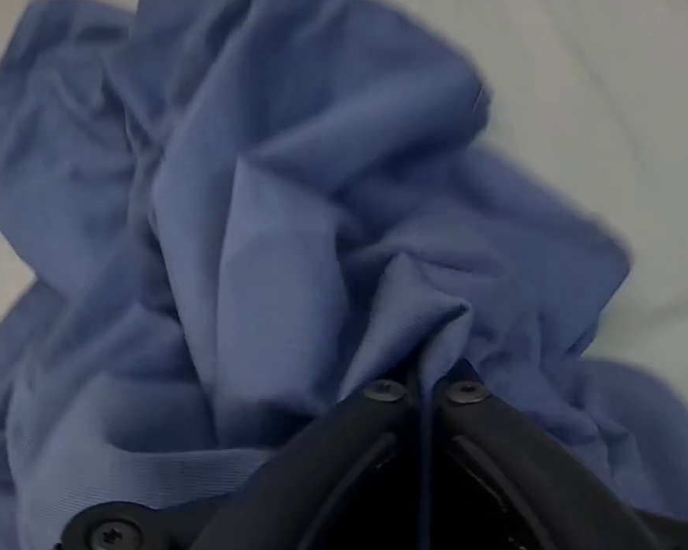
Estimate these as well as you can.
Pixel (590, 242) has a depth from the camera of 16.3 cm.
Looking at pixel (172, 256) and pixel (400, 405), the camera sits closer to pixel (400, 405).
The range from the camera to pixel (574, 264) is 15.8 cm.
